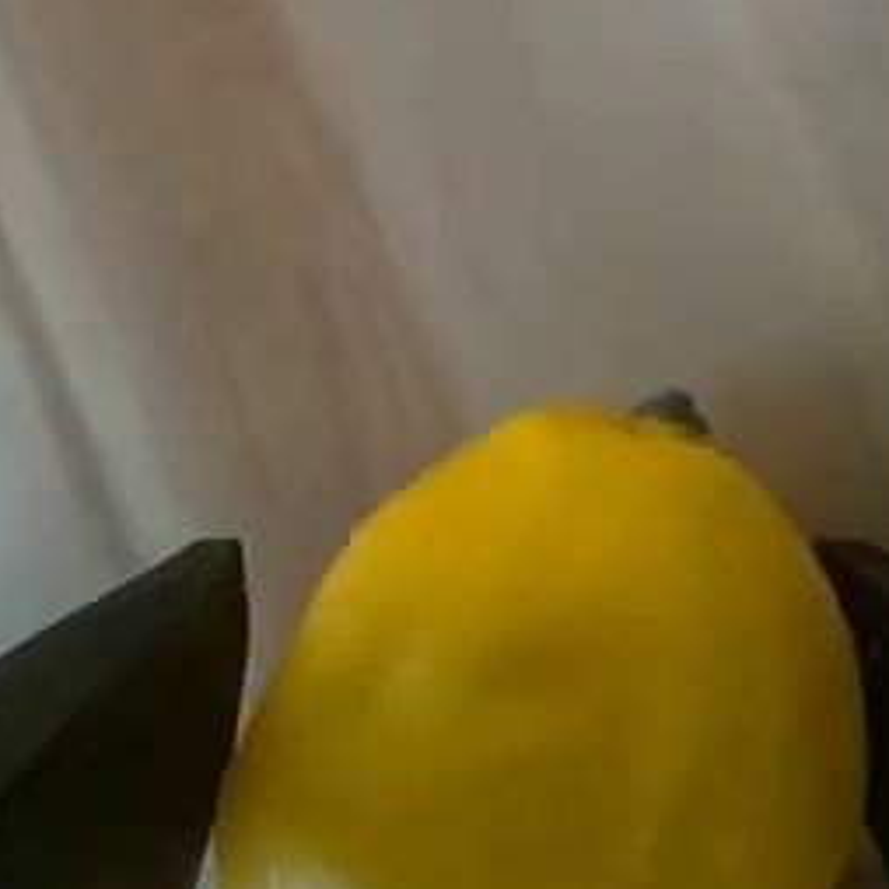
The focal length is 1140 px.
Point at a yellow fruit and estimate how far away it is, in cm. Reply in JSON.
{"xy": [540, 824], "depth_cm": 7.7}
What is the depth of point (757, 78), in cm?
10.2
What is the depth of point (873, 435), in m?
0.10
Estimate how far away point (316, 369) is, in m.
0.12
